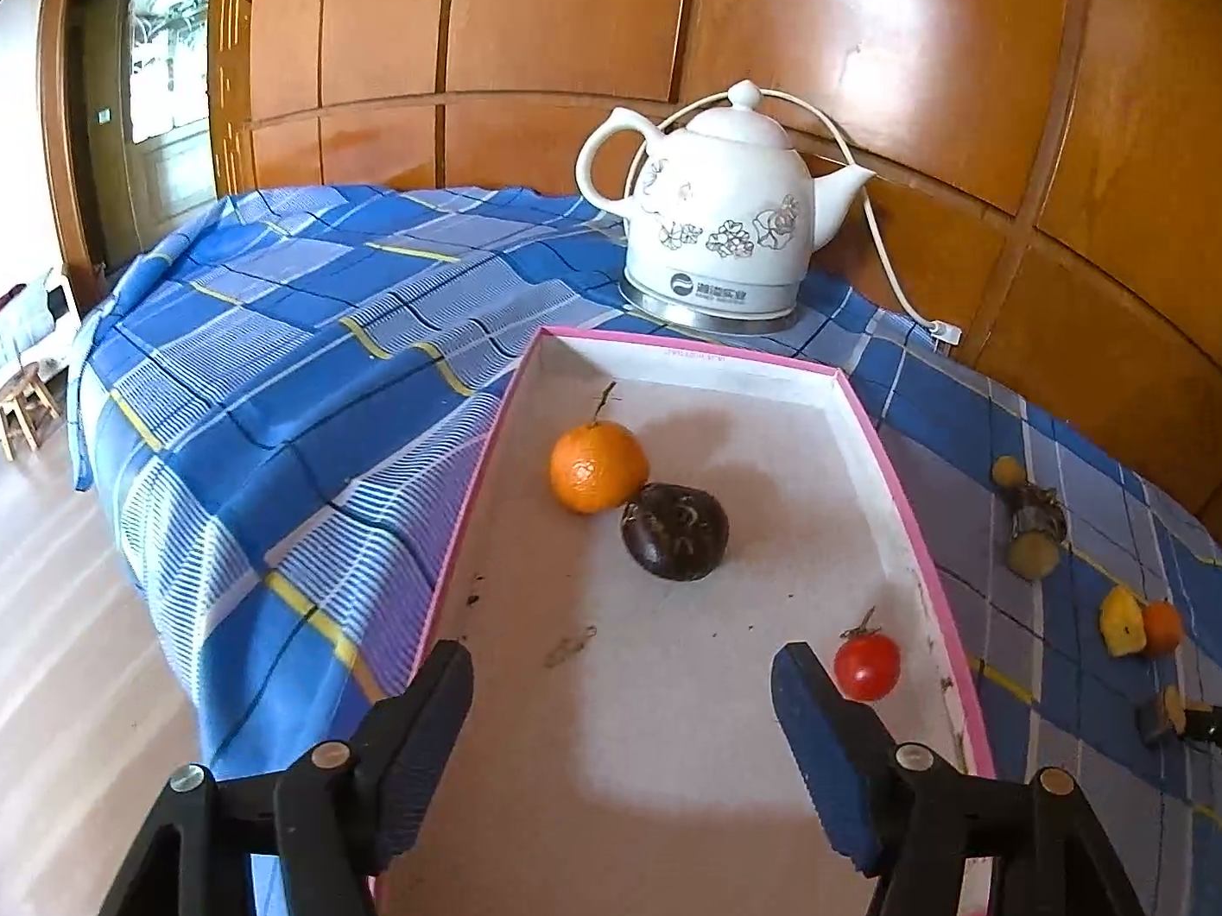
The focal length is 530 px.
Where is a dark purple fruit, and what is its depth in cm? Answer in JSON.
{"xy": [674, 530], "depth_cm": 19.7}
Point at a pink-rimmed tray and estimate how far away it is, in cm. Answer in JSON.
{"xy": [622, 823], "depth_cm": 14.2}
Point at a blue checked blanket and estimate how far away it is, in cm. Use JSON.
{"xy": [286, 386], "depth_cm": 27.4}
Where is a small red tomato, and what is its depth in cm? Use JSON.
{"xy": [866, 659], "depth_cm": 16.9}
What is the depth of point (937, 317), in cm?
45.2
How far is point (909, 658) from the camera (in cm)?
18.8
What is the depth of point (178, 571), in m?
0.187
